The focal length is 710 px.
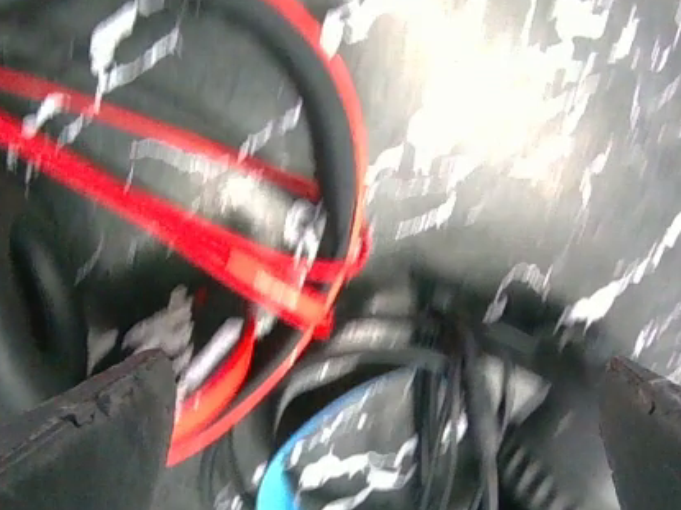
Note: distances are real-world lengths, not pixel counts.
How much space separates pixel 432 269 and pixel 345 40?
108mm

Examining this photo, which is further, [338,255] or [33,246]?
[338,255]

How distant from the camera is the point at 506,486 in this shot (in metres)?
0.286

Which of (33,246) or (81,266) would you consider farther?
(81,266)

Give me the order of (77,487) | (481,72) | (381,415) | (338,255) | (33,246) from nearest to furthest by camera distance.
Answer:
(77,487), (33,246), (338,255), (481,72), (381,415)

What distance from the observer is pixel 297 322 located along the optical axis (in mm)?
264

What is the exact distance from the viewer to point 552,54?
28.7 cm

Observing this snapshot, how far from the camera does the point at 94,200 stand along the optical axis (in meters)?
0.294

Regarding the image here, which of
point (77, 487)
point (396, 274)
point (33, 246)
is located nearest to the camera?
point (77, 487)

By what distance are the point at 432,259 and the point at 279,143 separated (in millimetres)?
86

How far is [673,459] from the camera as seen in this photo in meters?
0.105

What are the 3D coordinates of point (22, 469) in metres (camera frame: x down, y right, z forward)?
(0.027, -0.040, 0.091)

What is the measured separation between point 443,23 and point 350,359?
0.138 m

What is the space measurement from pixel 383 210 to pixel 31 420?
0.216 m

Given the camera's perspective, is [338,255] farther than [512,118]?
No

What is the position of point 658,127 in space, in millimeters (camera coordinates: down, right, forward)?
(-56, 140, 303)

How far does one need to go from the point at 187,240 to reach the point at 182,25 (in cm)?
8.4

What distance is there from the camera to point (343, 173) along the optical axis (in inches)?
10.12

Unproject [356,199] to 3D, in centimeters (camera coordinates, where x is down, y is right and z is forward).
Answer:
(-2.0, 0.6, 25.9)

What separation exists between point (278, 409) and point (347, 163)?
0.106 m

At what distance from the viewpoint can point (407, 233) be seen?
1.028 feet

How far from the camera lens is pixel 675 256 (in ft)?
1.089

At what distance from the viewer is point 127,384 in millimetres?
126
